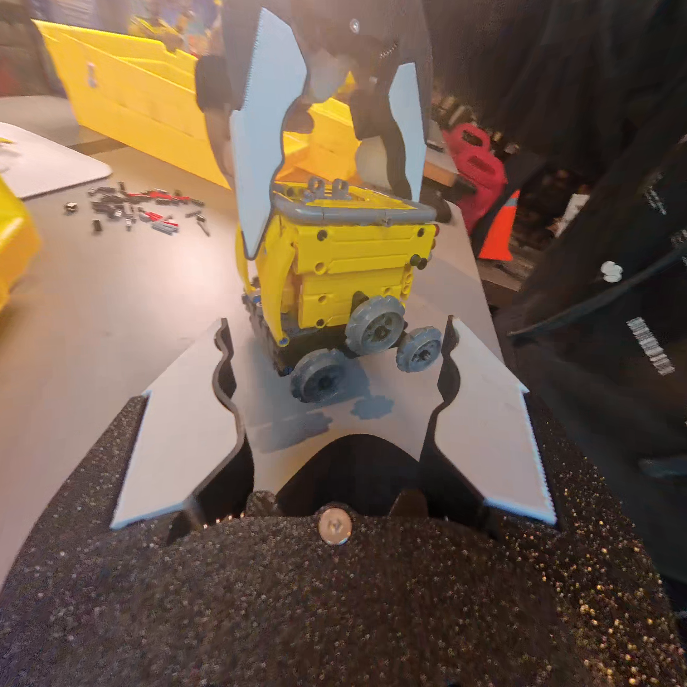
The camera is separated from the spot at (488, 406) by 3 in.
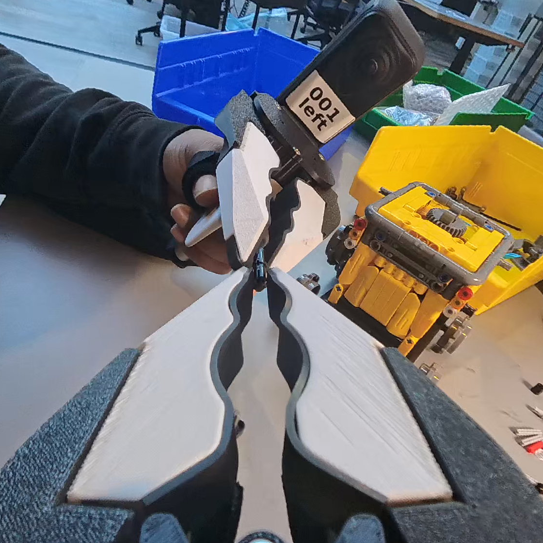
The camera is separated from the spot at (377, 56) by 9 in.
